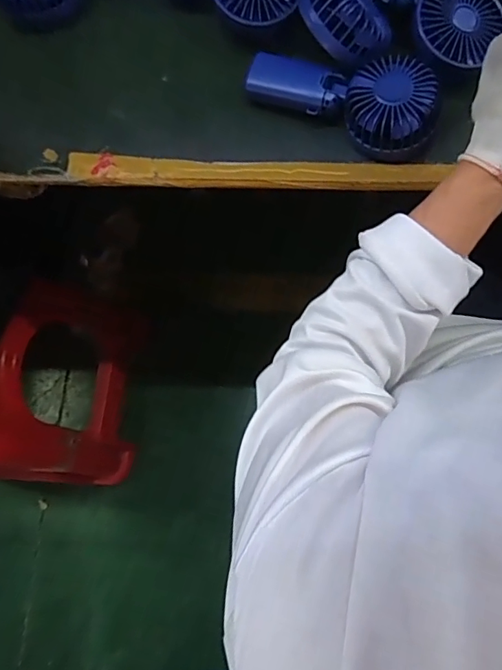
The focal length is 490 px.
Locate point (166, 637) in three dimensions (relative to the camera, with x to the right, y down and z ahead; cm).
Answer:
(-14.9, 58.1, 98.6)

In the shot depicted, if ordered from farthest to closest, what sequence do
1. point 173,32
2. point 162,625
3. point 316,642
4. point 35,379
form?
point 35,379 > point 162,625 > point 173,32 > point 316,642

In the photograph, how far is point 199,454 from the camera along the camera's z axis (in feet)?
3.693

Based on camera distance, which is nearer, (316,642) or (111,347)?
(316,642)

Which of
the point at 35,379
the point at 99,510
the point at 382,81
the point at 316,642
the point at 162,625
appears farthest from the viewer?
the point at 35,379

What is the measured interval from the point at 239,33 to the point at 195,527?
2.932 ft

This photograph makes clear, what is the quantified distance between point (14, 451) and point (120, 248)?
1.620ft

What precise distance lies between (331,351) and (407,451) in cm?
13.0

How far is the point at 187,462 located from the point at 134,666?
386mm

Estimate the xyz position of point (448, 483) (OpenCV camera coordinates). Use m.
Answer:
(0.078, 0.058, 0.181)

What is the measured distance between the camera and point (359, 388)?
32.0 cm

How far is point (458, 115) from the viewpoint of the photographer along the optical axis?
450mm

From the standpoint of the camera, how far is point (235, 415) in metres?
1.172

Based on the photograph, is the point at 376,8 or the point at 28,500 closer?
the point at 376,8

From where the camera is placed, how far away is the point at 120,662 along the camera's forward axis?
100.8 cm

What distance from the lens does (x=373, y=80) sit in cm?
41.7

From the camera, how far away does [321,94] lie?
44.3 centimetres

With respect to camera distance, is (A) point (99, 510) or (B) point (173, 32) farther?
(A) point (99, 510)

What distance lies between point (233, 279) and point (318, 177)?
749 mm

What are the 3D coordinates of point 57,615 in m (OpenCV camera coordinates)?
(-0.367, 0.555, 1.053)

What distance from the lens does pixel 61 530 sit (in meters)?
1.112

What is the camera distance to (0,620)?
3.584 ft

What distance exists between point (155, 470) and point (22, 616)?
1.215 feet
